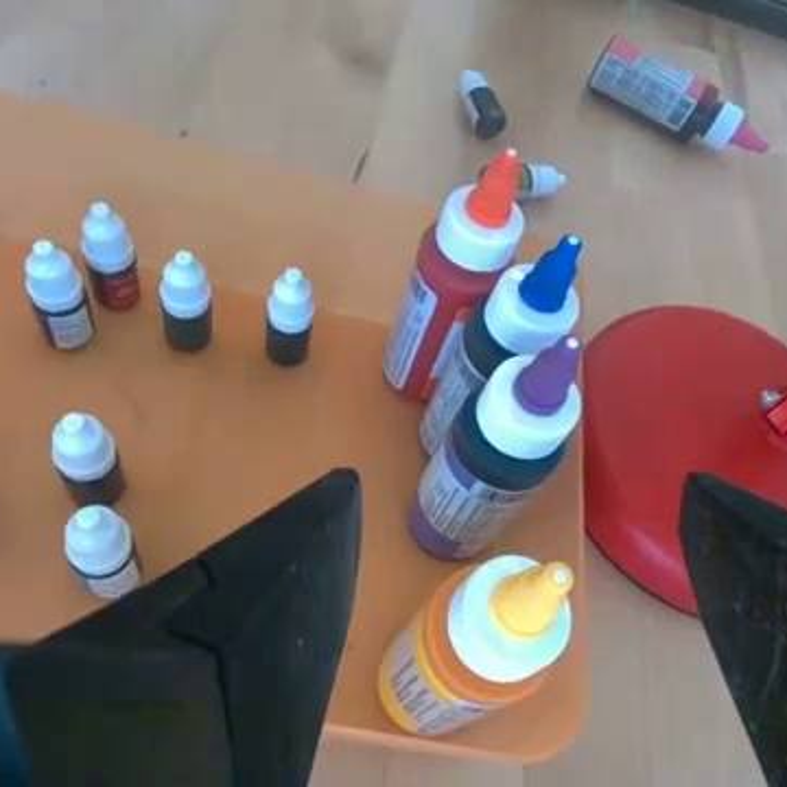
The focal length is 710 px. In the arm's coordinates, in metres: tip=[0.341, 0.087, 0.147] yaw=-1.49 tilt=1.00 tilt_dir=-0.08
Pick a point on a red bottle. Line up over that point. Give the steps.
Red bottle: pixel (468, 243)
Spot straight below the gripper: (367, 715)
Gap right in the image ≈ 0.011 m
Gap up in the image ≈ 0.126 m
Image right, in the arm's axes = (cos(yaw), sin(yaw)) = (cos(-1.49), sin(-1.49)) = (0.081, -0.997)
Image up, in the arm's axes = (-sin(yaw), cos(yaw)) = (0.997, 0.081)
Move = gap right × image right + gap up × image up = 0.011 × (0.081, -0.997) + 0.126 × (0.997, 0.081) = (0.127, -0.001) m
Goal = tip + move = (0.341, 0.087) + (0.127, -0.001) = (0.468, 0.086) m
Length of the move = √(0.127² + (-0.001)²) = 0.127 m
Lined up before moving (within 0.02 m)? 0.127 ≥ 0.02, so no
